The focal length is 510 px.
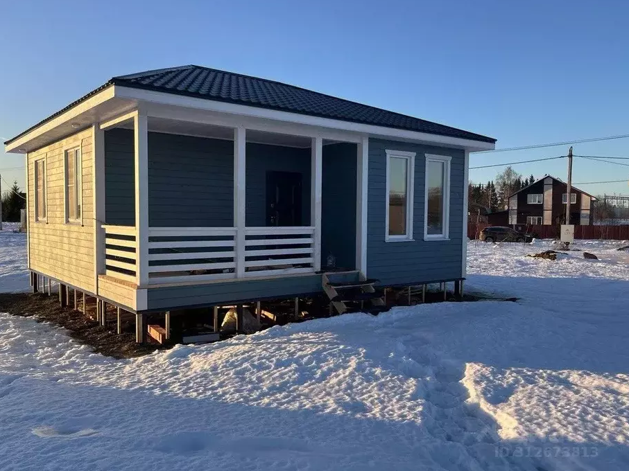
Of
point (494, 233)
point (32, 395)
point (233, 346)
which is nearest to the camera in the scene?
point (32, 395)

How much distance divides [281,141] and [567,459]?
7.59 meters

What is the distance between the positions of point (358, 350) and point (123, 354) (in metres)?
3.07

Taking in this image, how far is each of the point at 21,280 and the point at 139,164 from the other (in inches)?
415

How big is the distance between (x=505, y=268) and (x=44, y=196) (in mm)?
14095

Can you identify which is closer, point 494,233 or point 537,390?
point 537,390

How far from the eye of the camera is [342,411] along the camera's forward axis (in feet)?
14.8

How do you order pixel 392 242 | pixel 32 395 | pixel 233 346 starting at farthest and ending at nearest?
pixel 392 242
pixel 233 346
pixel 32 395

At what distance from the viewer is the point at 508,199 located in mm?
56568

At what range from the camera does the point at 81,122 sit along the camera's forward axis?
826 centimetres

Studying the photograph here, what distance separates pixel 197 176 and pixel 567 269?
12984 millimetres

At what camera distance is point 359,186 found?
29.7ft

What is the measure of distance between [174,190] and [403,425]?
6.44 m

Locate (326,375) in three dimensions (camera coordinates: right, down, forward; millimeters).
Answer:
(125, 1488, 5443)

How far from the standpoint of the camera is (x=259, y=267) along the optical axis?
8.74 m

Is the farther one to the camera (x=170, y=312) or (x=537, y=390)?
(x=170, y=312)

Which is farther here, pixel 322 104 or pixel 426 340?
pixel 322 104

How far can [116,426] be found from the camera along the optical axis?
13.1 feet

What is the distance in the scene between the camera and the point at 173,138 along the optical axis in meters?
9.16

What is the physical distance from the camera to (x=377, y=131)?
8.85 meters

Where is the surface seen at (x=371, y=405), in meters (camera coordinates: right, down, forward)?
(0.52, 1.57, 4.71)

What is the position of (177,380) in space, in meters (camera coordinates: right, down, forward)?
(-1.42, 1.51, 5.30)

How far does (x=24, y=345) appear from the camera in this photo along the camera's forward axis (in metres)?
7.19
